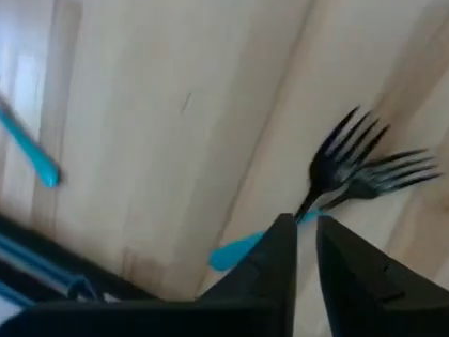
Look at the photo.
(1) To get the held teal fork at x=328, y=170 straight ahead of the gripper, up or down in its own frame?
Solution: For pointing at the held teal fork at x=328, y=170, the required vertical shift in the gripper's frame is down.
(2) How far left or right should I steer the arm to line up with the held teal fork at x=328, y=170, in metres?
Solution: The left-right offset of the held teal fork at x=328, y=170 with respect to the end effector is 0.023 m to the right.
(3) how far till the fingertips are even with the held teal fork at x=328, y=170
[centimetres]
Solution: The axial distance from the jaws to the held teal fork at x=328, y=170 is 10.9 cm.
